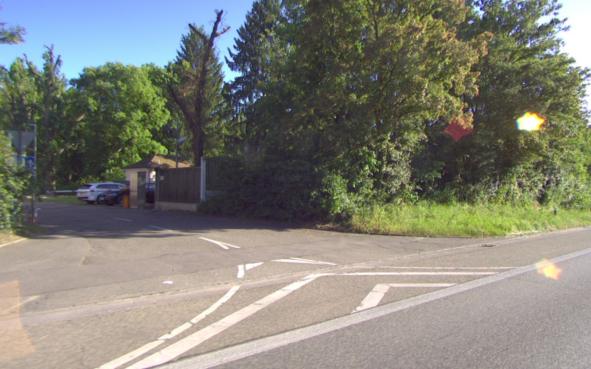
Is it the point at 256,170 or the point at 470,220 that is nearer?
the point at 256,170

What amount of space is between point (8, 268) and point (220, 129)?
36792mm

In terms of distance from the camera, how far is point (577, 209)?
27.7 meters

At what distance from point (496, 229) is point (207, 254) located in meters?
12.8

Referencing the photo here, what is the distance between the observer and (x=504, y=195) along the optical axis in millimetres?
23429

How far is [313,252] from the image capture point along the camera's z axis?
32.7ft

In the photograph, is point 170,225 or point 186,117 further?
point 186,117

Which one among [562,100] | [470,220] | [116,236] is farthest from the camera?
[562,100]

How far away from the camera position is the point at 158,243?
31.9 feet

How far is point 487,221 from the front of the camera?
652 inches

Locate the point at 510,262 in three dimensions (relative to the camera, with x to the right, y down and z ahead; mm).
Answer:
(5227, 1843, 9371)

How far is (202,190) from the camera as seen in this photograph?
1742cm

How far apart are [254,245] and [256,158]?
4766 mm

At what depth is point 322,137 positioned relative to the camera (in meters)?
14.3

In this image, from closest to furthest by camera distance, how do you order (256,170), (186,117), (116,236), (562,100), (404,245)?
1. (116,236)
2. (404,245)
3. (256,170)
4. (186,117)
5. (562,100)

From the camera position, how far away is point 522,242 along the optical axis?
13.8m

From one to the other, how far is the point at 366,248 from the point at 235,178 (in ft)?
22.1

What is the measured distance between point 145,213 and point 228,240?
8.17m

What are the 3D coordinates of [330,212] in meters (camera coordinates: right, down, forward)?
(1.33, 1.05, 14.73)

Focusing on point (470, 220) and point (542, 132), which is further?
point (542, 132)

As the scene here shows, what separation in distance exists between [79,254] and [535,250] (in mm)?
12588

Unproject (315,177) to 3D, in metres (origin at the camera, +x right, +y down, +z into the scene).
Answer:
(0.74, -0.25, 14.53)

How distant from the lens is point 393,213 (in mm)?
14683
